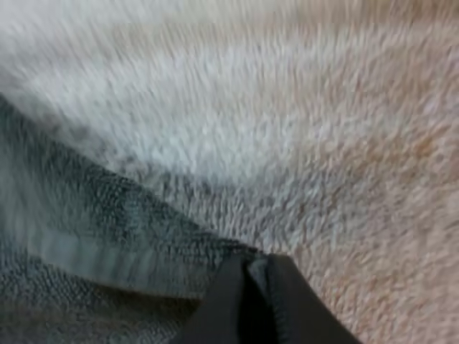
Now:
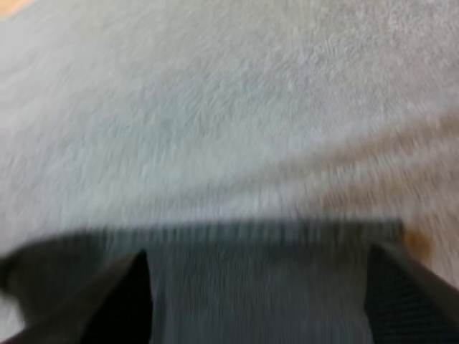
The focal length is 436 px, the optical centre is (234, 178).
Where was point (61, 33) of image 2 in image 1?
out of view
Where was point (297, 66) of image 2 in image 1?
out of view
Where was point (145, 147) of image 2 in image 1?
out of view
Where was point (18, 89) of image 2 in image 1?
out of view
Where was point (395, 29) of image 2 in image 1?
out of view
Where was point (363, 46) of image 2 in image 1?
out of view
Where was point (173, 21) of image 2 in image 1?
out of view
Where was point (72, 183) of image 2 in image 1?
out of view
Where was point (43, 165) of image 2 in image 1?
out of view
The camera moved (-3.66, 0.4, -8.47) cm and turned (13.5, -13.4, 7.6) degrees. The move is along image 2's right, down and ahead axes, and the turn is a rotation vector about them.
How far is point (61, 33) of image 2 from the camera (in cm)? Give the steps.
Match in image 1: out of view, so can't triangulate
Depth by eye ≈ 36.8 cm
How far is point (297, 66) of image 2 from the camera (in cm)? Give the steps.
Match in image 1: out of view, so can't triangulate
Depth by eye ≈ 27.9 cm
